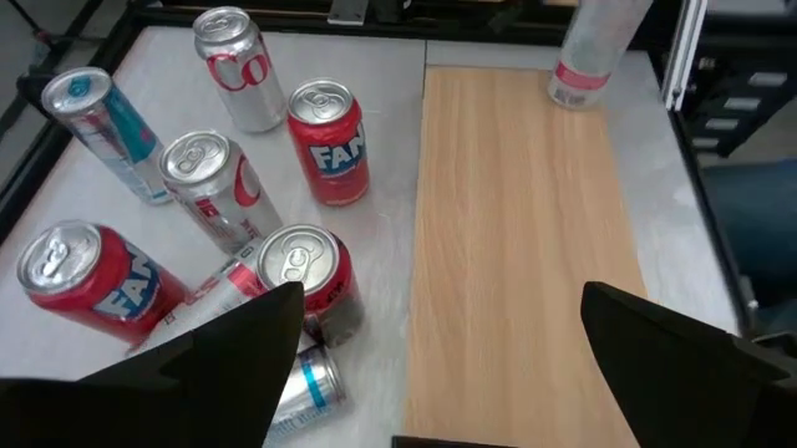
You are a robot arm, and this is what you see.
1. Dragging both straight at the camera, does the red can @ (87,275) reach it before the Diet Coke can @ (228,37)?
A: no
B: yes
B
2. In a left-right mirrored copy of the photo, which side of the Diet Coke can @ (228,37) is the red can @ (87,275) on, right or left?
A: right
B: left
A
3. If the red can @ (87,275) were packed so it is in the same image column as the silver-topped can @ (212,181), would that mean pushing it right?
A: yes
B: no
A
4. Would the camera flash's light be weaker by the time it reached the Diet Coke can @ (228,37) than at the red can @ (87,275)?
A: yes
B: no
A
